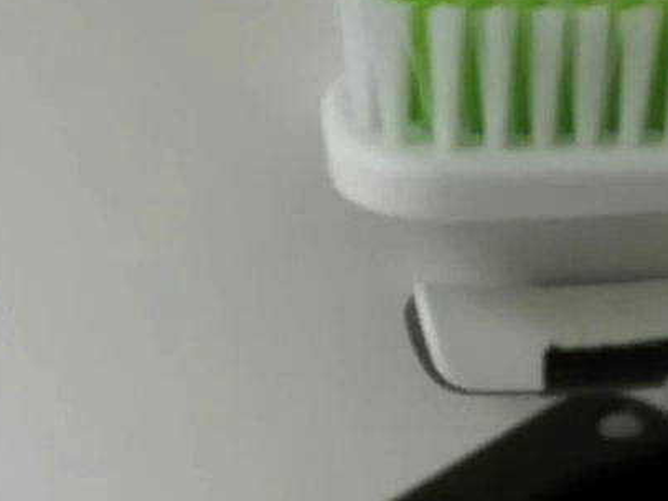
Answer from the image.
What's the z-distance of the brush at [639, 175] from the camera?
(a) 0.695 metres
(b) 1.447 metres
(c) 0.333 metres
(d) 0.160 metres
d
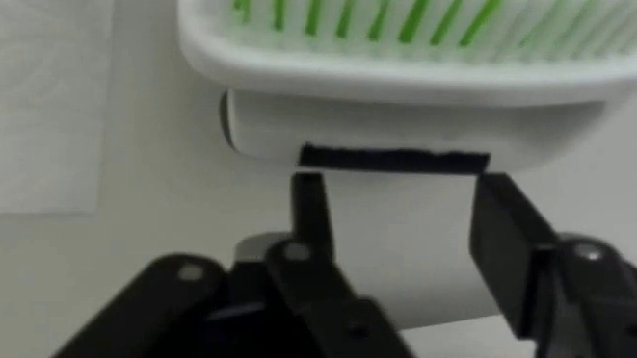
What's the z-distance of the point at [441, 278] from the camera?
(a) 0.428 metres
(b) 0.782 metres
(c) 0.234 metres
c
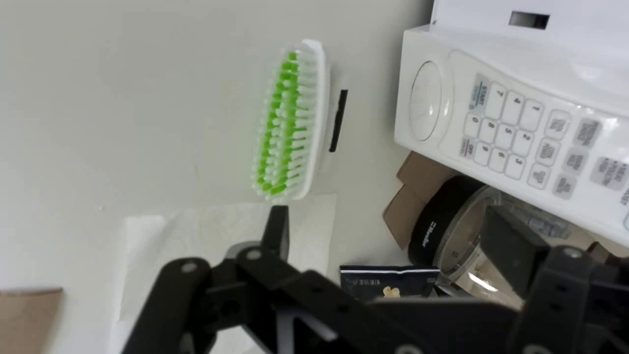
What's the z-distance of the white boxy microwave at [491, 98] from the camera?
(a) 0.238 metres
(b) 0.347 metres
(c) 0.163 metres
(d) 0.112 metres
a
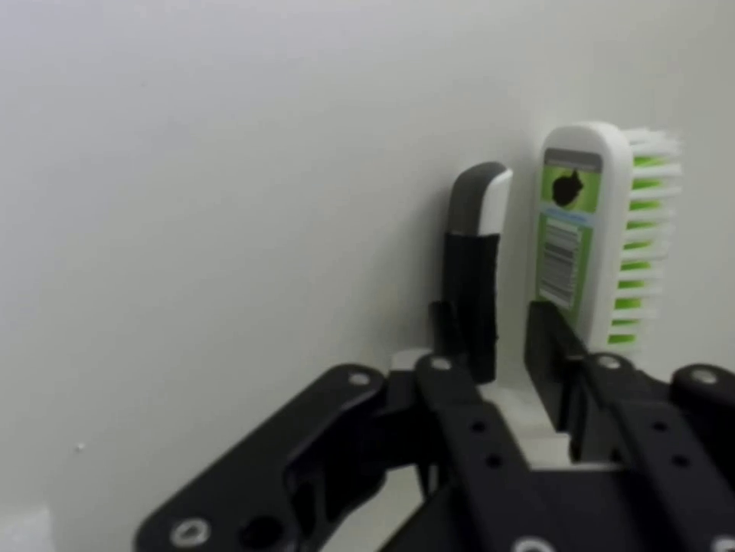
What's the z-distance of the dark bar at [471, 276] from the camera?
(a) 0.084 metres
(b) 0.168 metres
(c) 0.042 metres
b
